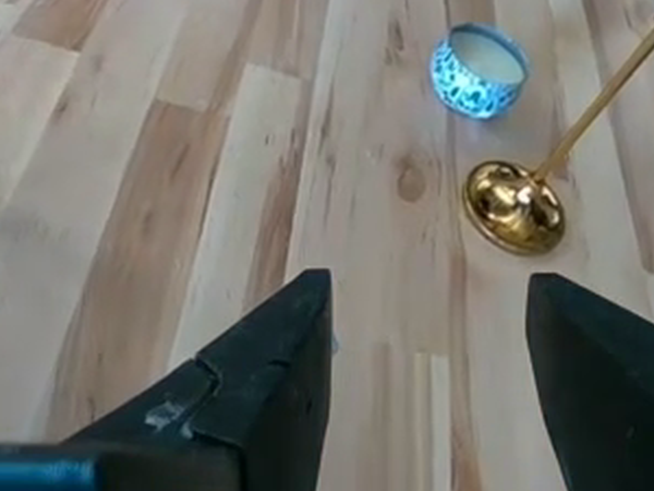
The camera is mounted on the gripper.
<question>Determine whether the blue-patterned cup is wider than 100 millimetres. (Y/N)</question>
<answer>N</answer>
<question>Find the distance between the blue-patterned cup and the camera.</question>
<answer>468 millimetres</answer>
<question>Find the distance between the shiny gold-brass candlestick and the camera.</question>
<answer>419 millimetres</answer>
